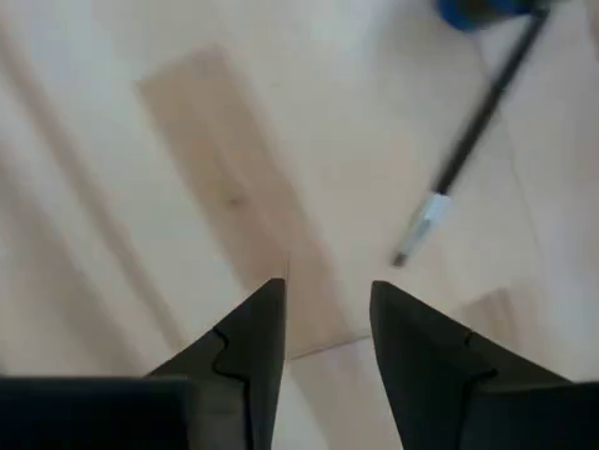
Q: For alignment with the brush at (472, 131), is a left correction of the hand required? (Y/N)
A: N.
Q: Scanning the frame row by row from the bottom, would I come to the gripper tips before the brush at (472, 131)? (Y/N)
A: Y.
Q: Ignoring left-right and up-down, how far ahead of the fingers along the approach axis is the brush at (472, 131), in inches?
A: Approximately 3.1 inches.
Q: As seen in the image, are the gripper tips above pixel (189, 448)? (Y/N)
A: Y.
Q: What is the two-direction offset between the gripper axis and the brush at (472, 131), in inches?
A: Right by 2.6 inches, then up by 1.3 inches.
